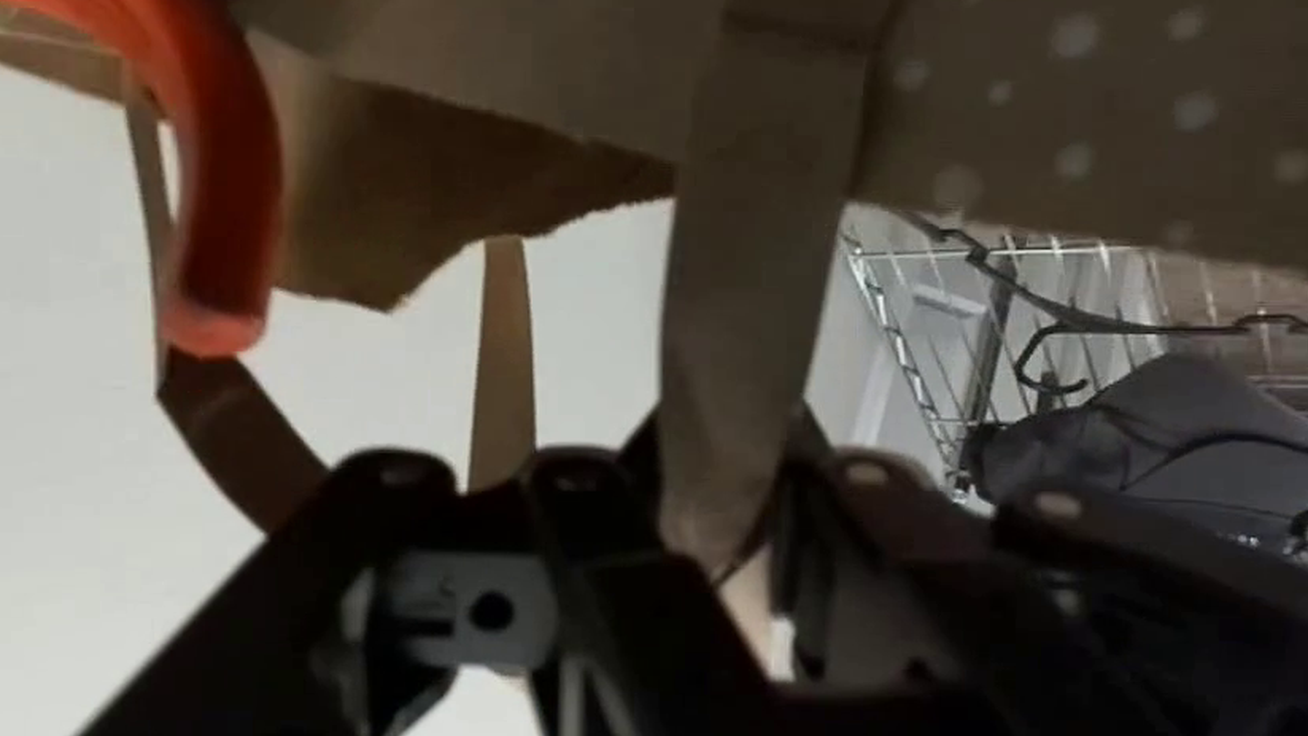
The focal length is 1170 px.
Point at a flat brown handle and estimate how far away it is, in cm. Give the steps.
Position in the image: (749, 263)
Edges: (663, 290), (819, 324)
Span in the image = sqrt((819 - 663)^2 + (324 - 290)^2) = 160 px
Real span ≈ 1.7 cm
Distance from the camera = focal length * real span / span in the image = 1170 * 1.7 / 160 = 12.4 cm
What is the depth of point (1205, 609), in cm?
10.8
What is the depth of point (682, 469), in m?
0.13
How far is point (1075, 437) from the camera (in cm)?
96.6
